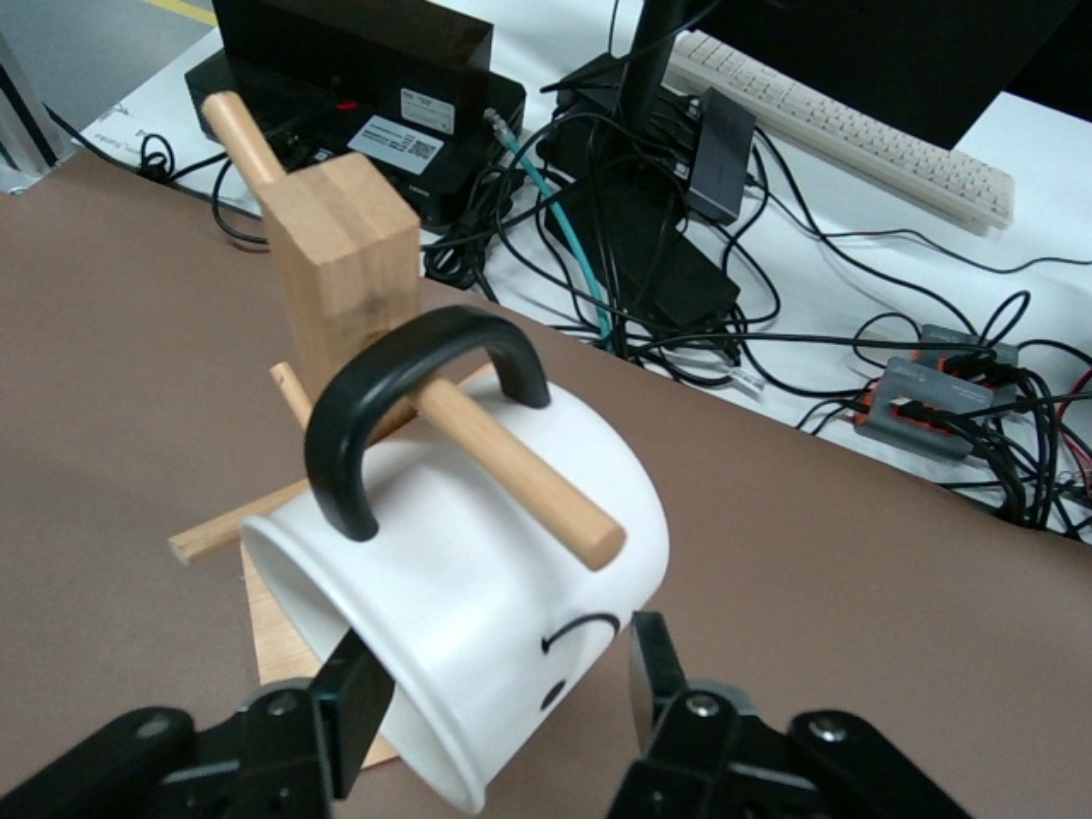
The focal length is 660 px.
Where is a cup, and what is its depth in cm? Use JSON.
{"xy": [483, 618], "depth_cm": 13.7}
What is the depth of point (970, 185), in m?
0.748
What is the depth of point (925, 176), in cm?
74.2
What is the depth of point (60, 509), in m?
0.425
